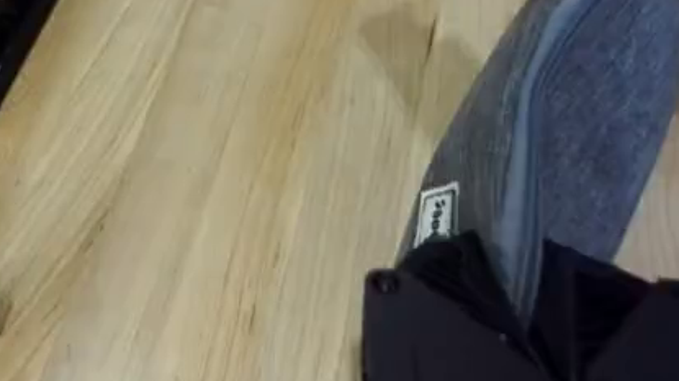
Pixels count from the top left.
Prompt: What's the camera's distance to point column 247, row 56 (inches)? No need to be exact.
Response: 13in.

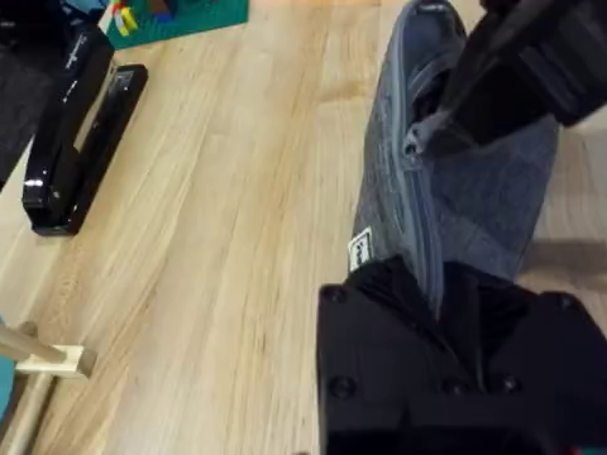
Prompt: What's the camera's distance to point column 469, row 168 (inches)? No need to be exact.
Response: 8in.

